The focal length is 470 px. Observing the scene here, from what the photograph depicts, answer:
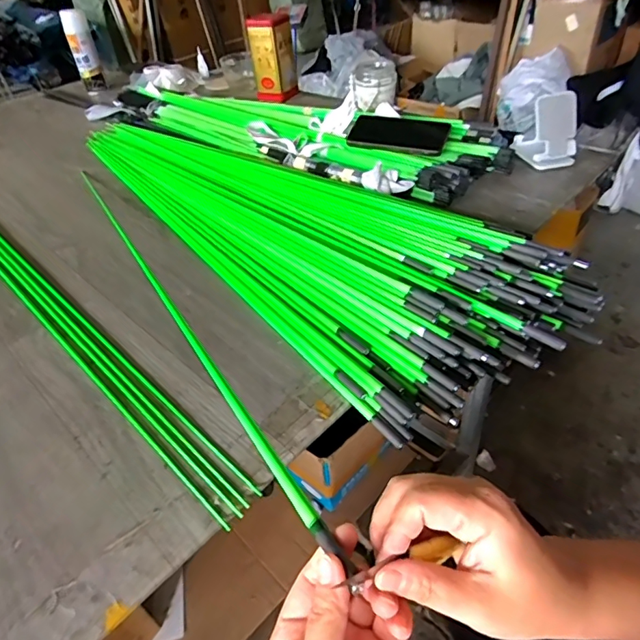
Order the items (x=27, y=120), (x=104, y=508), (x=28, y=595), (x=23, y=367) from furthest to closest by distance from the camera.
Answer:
(x=27, y=120)
(x=23, y=367)
(x=104, y=508)
(x=28, y=595)

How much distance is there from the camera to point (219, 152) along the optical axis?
87.8 centimetres

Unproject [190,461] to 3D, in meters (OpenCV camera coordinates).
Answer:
(-0.113, 0.123, 0.405)

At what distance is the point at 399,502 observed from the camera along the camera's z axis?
249 millimetres

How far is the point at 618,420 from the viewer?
4.075ft

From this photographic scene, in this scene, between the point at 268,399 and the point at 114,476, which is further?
the point at 268,399

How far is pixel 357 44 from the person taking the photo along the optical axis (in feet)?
7.22

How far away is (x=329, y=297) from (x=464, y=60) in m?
1.97

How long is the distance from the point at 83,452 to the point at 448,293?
0.38m

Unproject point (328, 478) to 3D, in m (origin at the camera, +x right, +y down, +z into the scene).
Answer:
(0.017, 0.323, 0.948)

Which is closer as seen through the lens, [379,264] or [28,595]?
[28,595]

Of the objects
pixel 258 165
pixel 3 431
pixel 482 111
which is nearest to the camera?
pixel 3 431

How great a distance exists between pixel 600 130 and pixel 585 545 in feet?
5.99

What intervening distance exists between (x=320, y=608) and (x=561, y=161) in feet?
2.41

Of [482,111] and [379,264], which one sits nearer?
[379,264]

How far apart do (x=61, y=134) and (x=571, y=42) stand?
1.71 metres

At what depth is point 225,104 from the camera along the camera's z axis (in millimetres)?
1011

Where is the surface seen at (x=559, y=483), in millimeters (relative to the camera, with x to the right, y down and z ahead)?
(593, 405, 1155)

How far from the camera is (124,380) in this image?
19.06 inches

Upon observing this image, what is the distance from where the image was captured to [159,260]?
2.166ft

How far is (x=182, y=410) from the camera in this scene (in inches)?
17.74

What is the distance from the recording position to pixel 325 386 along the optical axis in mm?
457

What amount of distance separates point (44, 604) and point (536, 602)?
32.4 cm
